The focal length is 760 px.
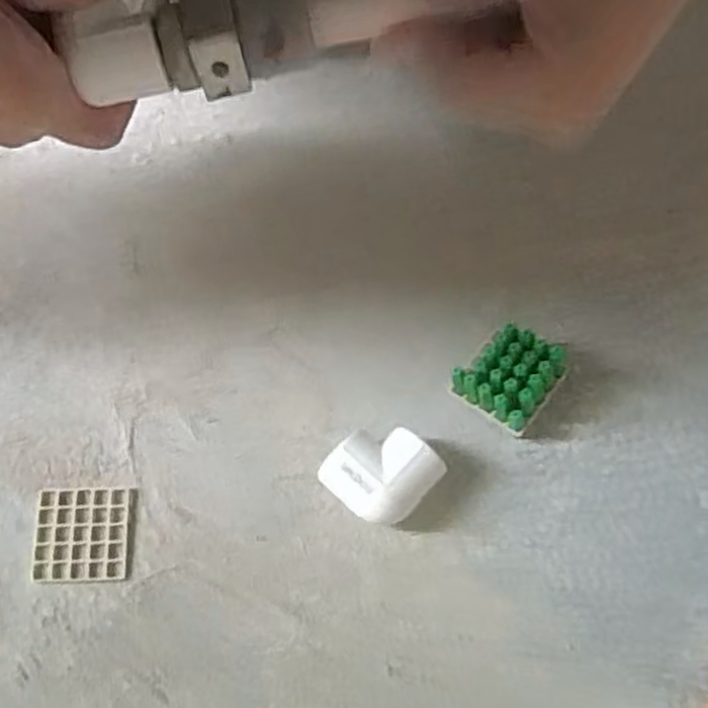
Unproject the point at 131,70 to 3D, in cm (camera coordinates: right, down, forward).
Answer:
(-8.2, -10.5, 28.5)

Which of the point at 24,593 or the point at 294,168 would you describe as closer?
the point at 24,593

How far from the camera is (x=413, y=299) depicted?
38.1 cm

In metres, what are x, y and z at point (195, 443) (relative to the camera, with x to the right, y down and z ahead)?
(-0.074, 0.042, 0.356)

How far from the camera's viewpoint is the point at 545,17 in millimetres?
252

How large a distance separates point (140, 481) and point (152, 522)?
0.020 metres

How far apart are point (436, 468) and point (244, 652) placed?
0.378 ft

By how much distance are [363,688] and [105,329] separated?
20.5 cm

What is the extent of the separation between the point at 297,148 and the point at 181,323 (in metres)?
0.113

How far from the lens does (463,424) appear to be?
359mm

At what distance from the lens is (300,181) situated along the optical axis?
39.7cm

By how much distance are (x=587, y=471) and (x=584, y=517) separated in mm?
21

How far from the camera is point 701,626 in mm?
331

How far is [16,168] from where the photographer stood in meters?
0.401

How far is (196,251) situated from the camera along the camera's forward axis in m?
0.386

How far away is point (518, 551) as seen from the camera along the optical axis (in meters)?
0.341

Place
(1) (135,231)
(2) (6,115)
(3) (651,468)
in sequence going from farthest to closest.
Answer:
(1) (135,231)
(3) (651,468)
(2) (6,115)

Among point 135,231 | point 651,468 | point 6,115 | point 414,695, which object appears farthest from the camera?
point 135,231

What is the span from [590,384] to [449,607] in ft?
0.408

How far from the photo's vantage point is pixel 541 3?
0.826 ft

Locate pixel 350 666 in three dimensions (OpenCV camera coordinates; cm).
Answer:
(-0.2, 13.4, 32.4)

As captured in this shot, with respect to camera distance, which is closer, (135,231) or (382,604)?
(382,604)
